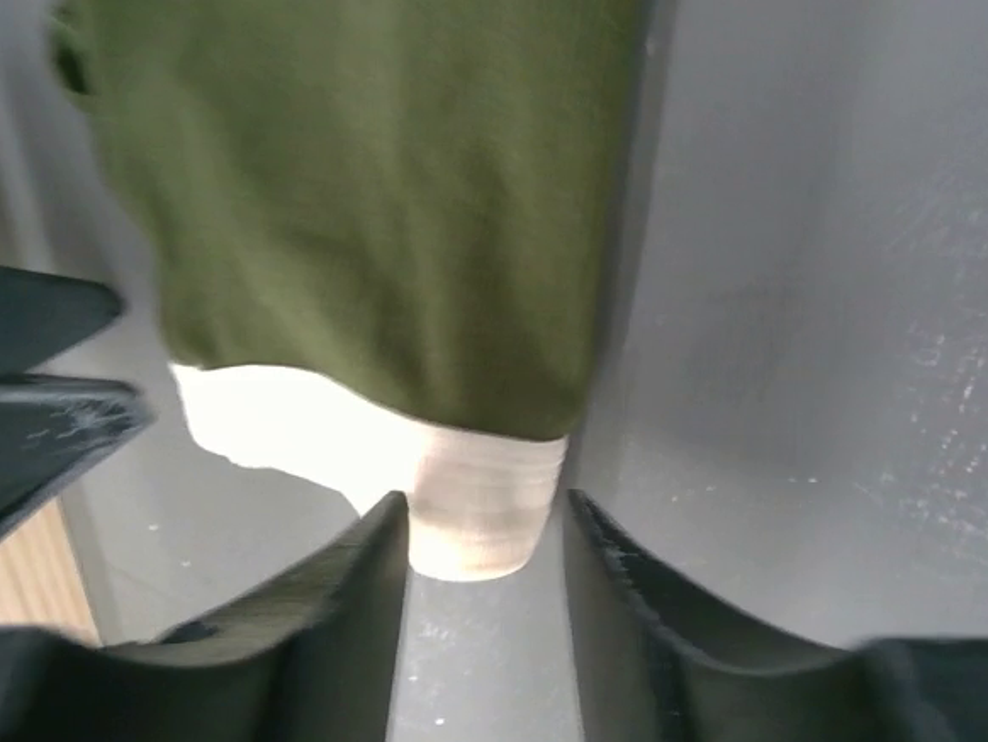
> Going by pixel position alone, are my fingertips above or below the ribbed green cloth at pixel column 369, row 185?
Below.
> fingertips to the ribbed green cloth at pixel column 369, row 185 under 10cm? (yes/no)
Yes.
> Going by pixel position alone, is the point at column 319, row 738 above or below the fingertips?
Below.
